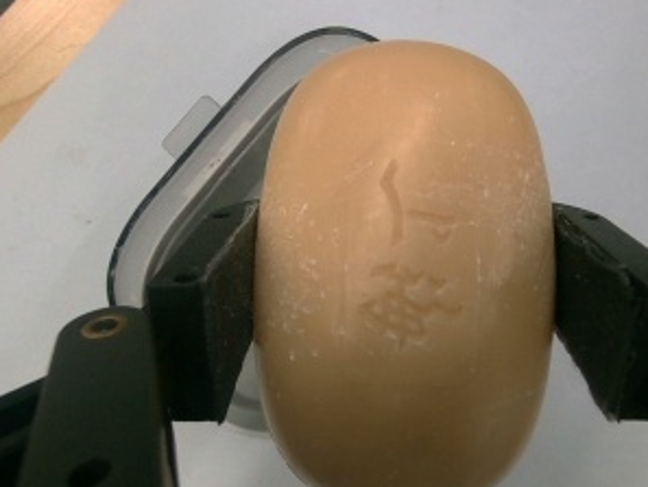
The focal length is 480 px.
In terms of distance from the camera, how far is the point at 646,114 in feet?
0.627

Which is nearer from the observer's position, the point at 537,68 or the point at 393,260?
the point at 393,260

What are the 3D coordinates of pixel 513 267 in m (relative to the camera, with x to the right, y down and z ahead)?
(0.033, 0.004, 0.078)

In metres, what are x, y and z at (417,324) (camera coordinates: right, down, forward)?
(0.015, 0.013, 0.074)

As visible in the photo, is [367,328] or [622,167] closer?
[367,328]

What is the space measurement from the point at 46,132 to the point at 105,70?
0.121 ft

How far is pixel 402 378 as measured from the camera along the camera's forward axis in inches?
2.95

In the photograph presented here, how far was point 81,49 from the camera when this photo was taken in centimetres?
22.4

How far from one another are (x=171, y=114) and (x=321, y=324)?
166 millimetres

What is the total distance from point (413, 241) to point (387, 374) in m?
0.022

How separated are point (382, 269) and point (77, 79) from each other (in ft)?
0.664

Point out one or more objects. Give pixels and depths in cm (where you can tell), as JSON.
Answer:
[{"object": "clear soap dish", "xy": [204, 169]}, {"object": "peach soap bar", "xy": [404, 271], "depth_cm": 7.5}]

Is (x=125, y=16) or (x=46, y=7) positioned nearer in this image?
(x=125, y=16)

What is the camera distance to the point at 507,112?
85 mm

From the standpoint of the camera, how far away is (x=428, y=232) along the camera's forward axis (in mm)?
76

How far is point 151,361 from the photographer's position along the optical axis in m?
0.066

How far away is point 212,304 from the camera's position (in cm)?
7.6

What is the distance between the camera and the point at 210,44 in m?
0.218
